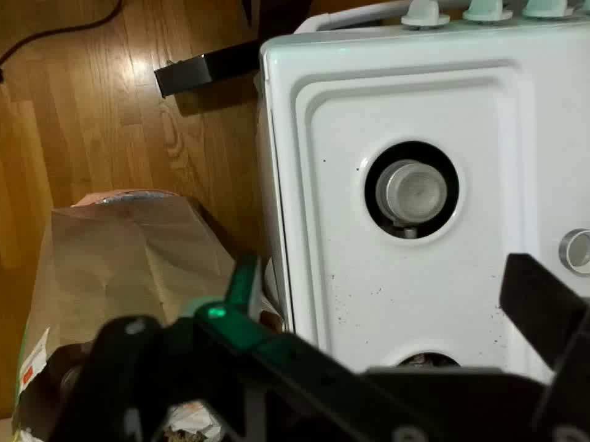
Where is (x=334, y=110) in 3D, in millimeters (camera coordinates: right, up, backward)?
(39, 111, -450)

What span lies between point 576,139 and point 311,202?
11.05 inches

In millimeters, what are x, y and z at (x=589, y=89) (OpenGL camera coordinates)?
(298, 133, -458)

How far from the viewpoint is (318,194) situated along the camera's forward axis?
0.46 meters

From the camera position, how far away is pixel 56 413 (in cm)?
53.0

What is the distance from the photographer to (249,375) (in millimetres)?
94

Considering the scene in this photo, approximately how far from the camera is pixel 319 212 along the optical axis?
461 mm

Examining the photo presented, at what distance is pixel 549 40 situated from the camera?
1.460 ft

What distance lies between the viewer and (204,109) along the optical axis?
132.9 centimetres

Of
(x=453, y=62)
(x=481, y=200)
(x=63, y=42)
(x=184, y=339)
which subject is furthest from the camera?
(x=63, y=42)

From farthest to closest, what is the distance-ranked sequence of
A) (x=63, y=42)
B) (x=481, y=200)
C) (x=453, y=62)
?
(x=63, y=42), (x=481, y=200), (x=453, y=62)

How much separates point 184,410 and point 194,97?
94.9 cm

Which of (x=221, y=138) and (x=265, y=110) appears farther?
(x=221, y=138)

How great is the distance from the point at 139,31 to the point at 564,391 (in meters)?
1.43

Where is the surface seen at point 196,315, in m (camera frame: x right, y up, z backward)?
(-0.025, -0.024, -0.114)

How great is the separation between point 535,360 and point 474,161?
22.7 centimetres

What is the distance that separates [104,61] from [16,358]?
929 millimetres

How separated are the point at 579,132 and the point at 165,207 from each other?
0.61 metres

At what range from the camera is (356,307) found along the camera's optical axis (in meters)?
0.48

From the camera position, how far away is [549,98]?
0.45m

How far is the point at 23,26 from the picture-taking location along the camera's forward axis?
126.7 cm

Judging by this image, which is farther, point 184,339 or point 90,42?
point 90,42

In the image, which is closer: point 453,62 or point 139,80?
point 453,62
